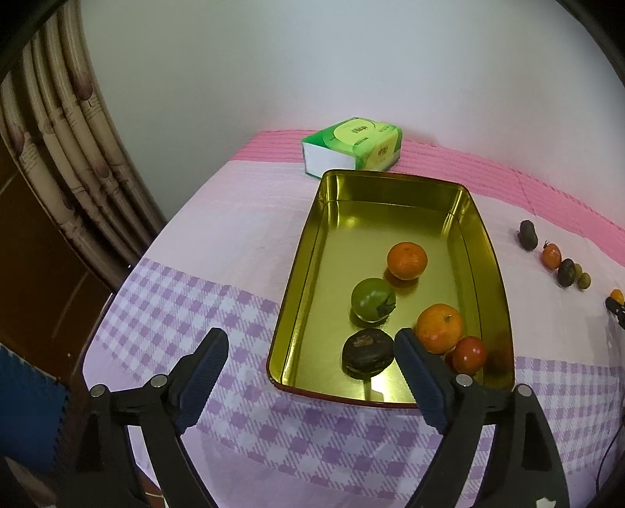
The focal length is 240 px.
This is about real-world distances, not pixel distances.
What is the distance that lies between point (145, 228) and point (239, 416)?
1063 mm

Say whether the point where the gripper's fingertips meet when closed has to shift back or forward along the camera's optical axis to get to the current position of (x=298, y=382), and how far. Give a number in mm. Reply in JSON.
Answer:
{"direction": "forward", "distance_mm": 46}

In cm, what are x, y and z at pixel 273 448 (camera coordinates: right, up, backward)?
(-2.9, -14.1, -14.5)

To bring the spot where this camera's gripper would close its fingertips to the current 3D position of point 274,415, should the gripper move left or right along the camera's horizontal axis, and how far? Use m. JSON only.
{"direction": "left", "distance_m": 0.029}

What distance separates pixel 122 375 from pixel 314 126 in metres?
0.55

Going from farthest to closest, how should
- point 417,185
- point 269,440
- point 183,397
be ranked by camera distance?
point 417,185
point 269,440
point 183,397

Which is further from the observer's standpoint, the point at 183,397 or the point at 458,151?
the point at 458,151

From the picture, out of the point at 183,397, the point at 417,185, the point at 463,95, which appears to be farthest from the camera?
the point at 463,95

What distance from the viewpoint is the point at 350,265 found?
24.1 cm

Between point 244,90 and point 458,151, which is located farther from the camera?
point 244,90

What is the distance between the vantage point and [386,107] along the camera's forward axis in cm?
37.7

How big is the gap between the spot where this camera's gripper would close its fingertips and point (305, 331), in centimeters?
7.7

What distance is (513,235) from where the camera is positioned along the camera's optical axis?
242mm

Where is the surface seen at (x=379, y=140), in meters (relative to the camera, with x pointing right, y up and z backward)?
(0.094, 0.172, -0.291)

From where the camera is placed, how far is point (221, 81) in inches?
16.31

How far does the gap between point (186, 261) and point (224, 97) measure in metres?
0.44

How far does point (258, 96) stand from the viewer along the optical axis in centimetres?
43.4

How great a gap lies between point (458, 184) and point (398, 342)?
0.23 m

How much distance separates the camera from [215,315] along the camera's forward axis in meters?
0.22

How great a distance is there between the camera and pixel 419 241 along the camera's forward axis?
252 millimetres

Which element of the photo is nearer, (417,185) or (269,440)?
(269,440)

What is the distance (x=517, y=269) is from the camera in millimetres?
212

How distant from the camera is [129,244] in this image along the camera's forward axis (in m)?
0.83

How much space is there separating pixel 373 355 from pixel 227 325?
0.439 feet

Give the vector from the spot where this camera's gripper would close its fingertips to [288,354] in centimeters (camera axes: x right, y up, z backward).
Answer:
(-1.8, -3.8, -5.8)

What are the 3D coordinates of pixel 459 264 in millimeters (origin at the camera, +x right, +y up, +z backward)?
(162, 1, -228)

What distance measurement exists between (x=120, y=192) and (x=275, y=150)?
0.77m
